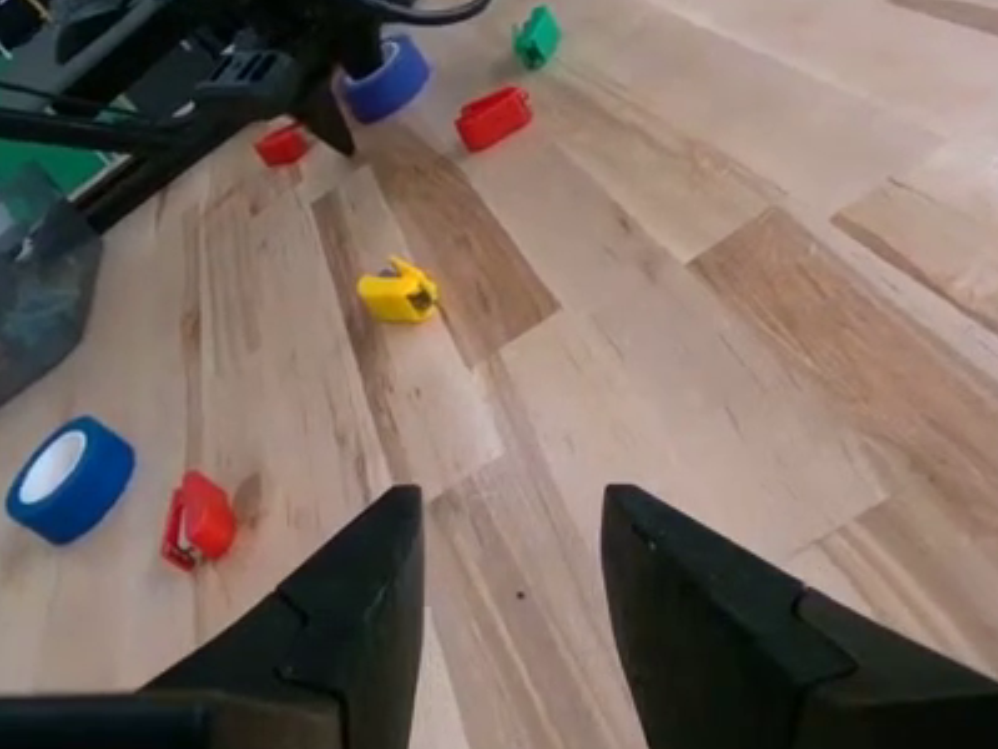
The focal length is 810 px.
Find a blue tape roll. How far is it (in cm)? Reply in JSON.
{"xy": [68, 485], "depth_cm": 38.6}
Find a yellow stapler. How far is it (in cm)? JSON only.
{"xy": [395, 290], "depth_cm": 35.2}
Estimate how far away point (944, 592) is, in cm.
17.9
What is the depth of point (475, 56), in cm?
51.6
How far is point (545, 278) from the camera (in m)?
0.33
